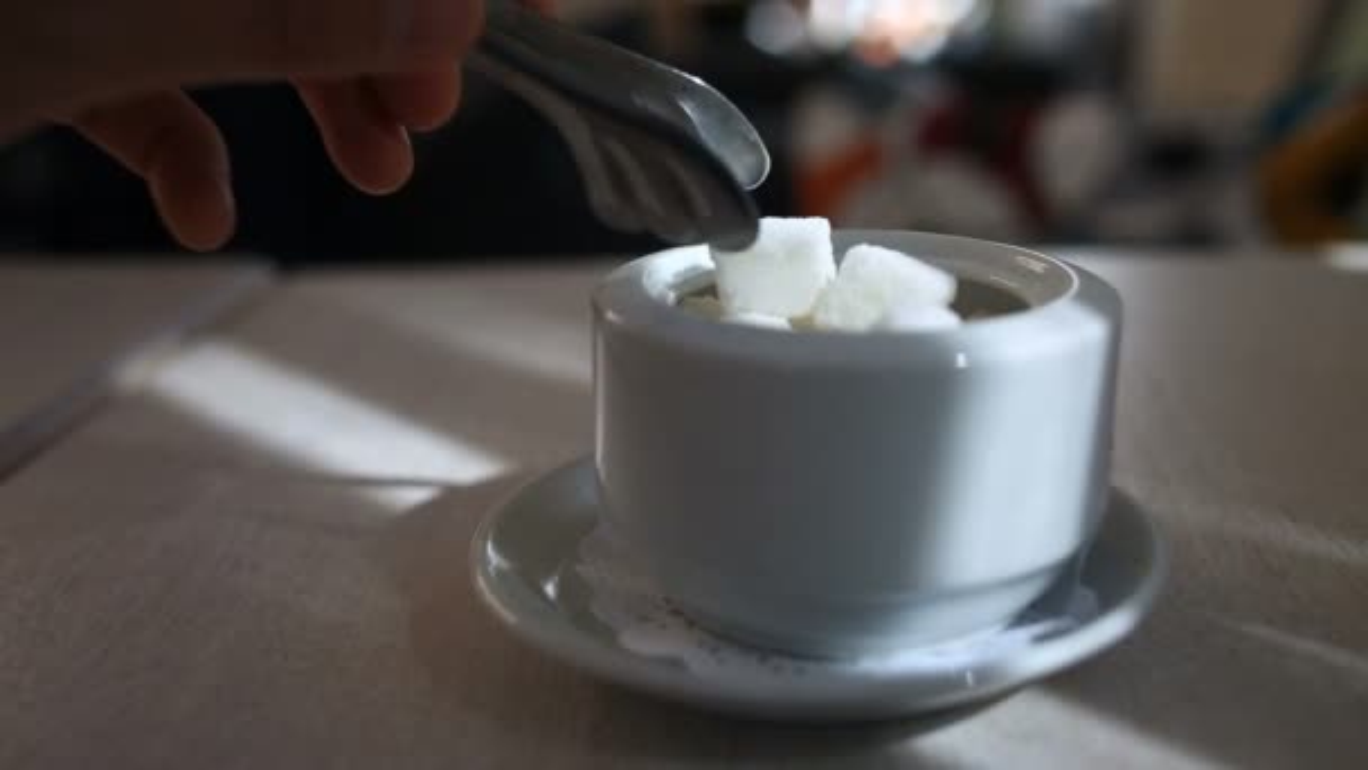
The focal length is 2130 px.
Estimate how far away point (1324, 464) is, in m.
0.493
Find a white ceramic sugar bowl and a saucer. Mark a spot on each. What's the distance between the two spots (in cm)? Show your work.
White ceramic sugar bowl: pixel (856, 449), depth ≈ 35.8 cm
Saucer: pixel (754, 683), depth ≈ 35.7 cm
Gap across the image ≈ 4.3 cm
Depth gap = 35.8 − 35.7 = 0.1 cm
Total distance = √(gap across the image² + depth gap²) = √(4.3² + 0.1²) = 4.3 cm
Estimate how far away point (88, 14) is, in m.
0.337
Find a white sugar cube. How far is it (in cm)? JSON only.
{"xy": [880, 289], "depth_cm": 39.0}
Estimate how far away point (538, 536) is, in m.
0.434
